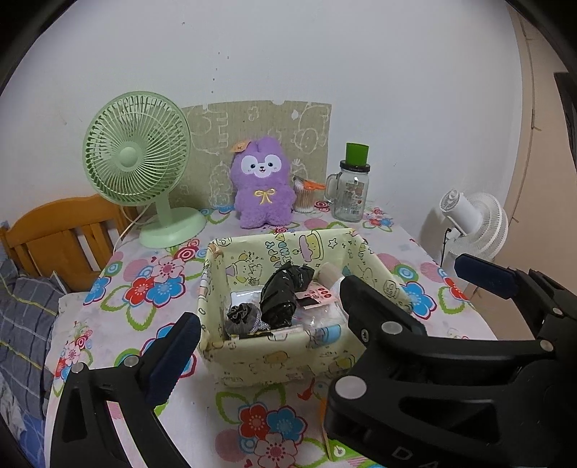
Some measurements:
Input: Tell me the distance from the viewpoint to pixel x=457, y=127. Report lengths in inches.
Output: 22
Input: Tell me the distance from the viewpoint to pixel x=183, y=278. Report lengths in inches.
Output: 14
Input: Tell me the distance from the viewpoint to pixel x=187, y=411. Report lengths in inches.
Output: 7
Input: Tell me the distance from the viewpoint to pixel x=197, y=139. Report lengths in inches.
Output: 19
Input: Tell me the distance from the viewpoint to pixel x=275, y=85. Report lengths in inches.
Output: 17
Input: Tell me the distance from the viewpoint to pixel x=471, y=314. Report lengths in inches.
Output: 11
